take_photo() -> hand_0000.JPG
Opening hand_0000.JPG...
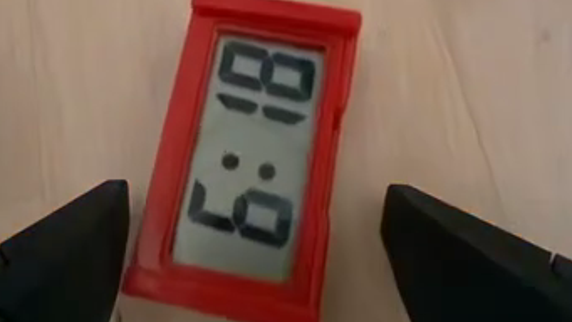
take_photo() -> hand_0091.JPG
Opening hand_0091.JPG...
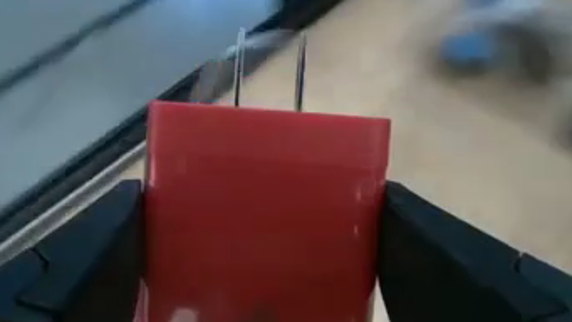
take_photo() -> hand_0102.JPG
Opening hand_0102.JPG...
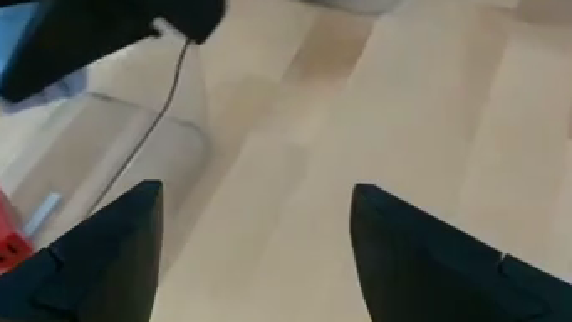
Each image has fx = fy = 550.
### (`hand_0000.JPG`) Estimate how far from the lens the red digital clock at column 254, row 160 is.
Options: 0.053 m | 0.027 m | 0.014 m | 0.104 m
0.104 m

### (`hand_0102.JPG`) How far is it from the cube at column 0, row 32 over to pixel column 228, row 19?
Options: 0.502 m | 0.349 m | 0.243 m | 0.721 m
0.243 m

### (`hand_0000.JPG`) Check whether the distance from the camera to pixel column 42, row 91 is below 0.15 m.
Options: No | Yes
Yes

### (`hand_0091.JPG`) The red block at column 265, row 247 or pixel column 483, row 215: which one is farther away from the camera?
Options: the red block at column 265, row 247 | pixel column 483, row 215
pixel column 483, row 215

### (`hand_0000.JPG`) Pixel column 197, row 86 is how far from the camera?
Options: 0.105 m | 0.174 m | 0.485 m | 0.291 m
0.105 m

